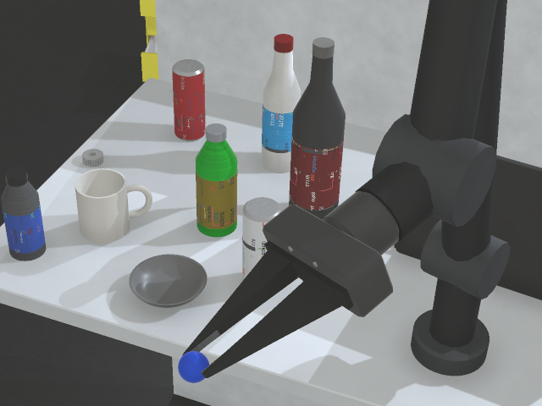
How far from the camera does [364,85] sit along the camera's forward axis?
1804 millimetres

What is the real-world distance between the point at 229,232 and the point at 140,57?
8.030 ft

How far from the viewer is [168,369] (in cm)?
257.0

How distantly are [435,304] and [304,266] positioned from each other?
0.484 meters

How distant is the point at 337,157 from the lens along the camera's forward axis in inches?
58.20

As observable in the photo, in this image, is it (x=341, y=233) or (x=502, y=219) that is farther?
(x=502, y=219)

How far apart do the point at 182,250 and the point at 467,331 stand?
443 millimetres

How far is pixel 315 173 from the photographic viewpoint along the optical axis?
4.854 ft

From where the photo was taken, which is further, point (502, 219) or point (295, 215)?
point (502, 219)

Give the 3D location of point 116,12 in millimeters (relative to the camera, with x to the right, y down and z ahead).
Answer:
(-633, -782, 4158)

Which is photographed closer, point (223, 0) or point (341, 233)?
point (341, 233)

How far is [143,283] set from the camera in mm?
1426

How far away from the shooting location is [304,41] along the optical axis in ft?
5.905

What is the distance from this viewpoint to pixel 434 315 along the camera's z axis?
1.297 meters

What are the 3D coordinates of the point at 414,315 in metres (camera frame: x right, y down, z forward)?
(0.198, 0.156, 1.399)

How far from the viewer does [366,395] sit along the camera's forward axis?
1280 millimetres

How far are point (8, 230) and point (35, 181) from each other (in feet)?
5.901
